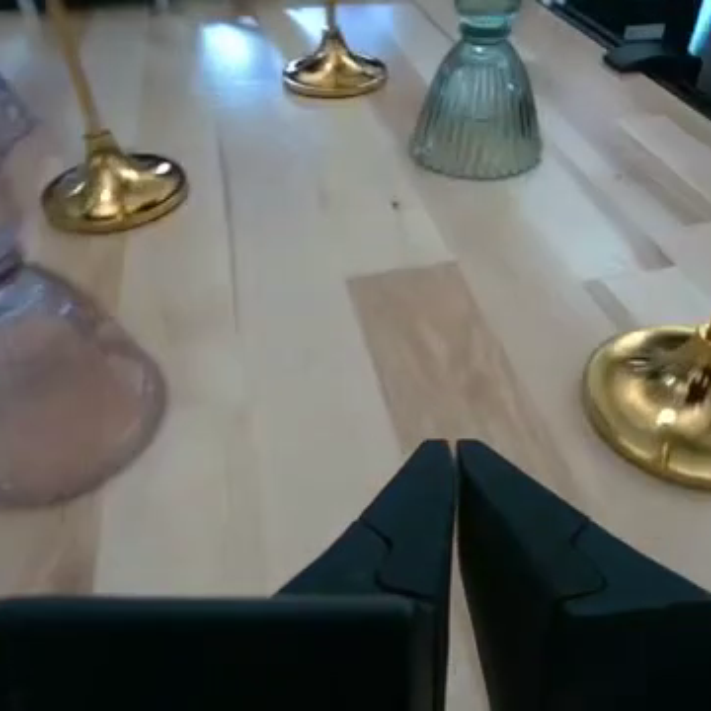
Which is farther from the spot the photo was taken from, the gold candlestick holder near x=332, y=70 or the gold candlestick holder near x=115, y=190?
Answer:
gold candlestick holder near x=332, y=70
